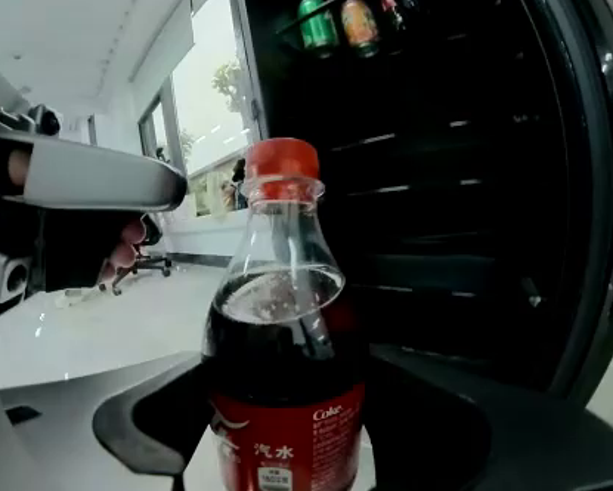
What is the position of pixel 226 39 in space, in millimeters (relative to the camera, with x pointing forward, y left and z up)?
(1220, 553, 1526)

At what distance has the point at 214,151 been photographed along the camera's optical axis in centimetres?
166.9

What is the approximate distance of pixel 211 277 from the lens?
4.509 feet

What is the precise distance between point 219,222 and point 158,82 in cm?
181.8

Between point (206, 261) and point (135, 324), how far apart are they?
34.89 inches

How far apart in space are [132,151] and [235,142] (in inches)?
77.53

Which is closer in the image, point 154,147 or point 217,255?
point 217,255

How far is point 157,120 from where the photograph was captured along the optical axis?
204.7 centimetres

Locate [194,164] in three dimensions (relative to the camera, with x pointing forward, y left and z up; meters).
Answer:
(1.866, 1.046, 0.761)

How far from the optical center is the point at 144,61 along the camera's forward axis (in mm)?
1768

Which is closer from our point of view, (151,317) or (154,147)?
(151,317)

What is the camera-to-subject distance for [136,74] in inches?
76.33

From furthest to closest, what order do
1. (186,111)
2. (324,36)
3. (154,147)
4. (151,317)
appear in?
(154,147)
(186,111)
(151,317)
(324,36)

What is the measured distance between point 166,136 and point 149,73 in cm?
83.4

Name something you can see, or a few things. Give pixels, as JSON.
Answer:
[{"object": "upright soda bottle", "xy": [284, 339]}]

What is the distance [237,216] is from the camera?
4.125 ft

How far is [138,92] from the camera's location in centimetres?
200.4

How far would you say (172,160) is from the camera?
1.998 meters
